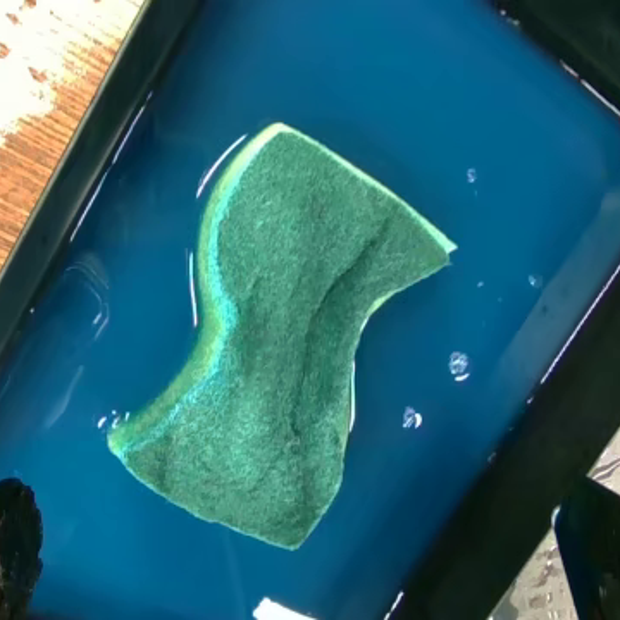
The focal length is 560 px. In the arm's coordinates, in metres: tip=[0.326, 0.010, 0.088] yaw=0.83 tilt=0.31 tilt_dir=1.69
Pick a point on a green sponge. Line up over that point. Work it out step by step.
Green sponge: pixel (290, 345)
Going straight down, the gripper lands at: (244, 373)
Gap right in the image ~ 0.013 m
Gap up in the image ~ 0.008 m
Image right, in the arm's axes = (cos(yaw), sin(yaw)) = (cos(0.83), sin(0.83)) = (0.675, 0.738)
Image up, in the arm's axes = (-sin(yaw), cos(yaw)) = (-0.738, 0.675)
Move = gap right * image right + gap up * image up = 0.013 * (0.675, 0.738) + 0.008 * (-0.738, 0.675) = (0.003, 0.015) m
Goal = tip + move = (0.326, 0.010) + (0.003, 0.015) = (0.329, 0.025) m
Length of the move = sqrt(0.003**2 + 0.015**2) = 0.015 m
Lined up to begin with (within 0.02 m)? 0.015 < 0.02, so yes
